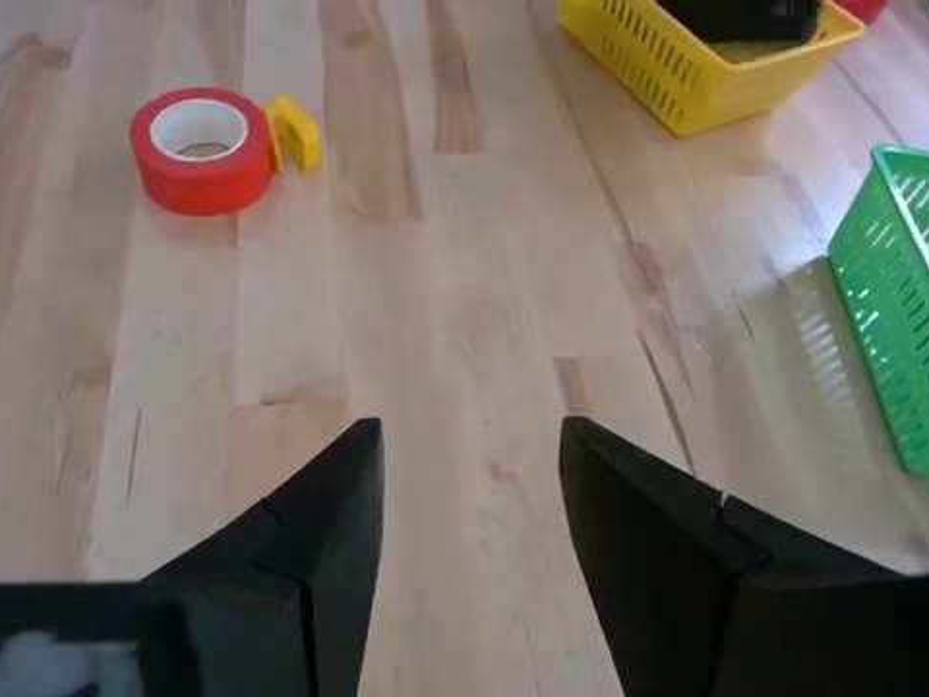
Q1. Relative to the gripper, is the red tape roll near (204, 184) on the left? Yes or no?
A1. yes

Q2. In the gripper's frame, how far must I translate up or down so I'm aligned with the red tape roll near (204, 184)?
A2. up by 1.0 in

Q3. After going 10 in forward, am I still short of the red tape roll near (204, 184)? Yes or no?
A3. no

